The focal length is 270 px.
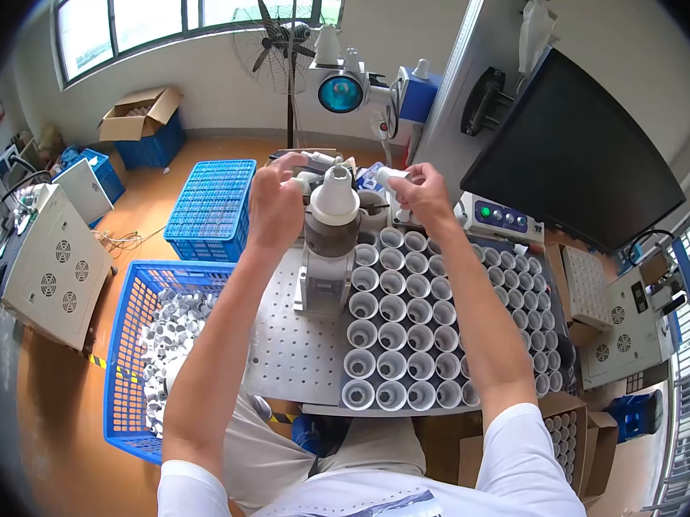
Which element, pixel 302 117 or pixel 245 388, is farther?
pixel 302 117

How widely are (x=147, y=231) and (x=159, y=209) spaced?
0.720 ft

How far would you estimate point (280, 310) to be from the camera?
1.712 feet

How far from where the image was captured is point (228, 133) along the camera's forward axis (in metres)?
2.12

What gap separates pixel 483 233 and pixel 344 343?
0.53 metres

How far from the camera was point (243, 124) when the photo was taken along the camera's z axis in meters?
2.04

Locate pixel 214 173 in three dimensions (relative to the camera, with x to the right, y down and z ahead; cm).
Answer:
(-78.2, -51.5, 139.4)

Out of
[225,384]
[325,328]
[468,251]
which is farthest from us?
[325,328]

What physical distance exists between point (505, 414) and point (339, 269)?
316 millimetres

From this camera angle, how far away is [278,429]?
3.541ft

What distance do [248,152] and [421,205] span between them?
235.1 centimetres

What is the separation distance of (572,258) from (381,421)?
173.2cm

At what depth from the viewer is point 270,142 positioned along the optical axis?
2150 millimetres

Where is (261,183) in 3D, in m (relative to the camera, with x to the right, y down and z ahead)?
(-0.080, -0.073, 0.239)

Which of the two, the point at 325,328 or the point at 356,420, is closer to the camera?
the point at 325,328

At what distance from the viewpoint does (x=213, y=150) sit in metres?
2.17

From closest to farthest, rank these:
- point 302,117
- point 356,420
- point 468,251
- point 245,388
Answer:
1. point 468,251
2. point 245,388
3. point 356,420
4. point 302,117

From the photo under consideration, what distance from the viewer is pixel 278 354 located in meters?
0.47

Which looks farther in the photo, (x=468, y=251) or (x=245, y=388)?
(x=245, y=388)

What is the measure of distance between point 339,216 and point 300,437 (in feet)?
2.60

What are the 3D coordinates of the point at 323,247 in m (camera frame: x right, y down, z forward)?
(-0.030, -0.016, 0.369)

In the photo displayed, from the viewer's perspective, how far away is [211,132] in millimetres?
2126

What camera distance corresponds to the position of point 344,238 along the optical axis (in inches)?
14.08
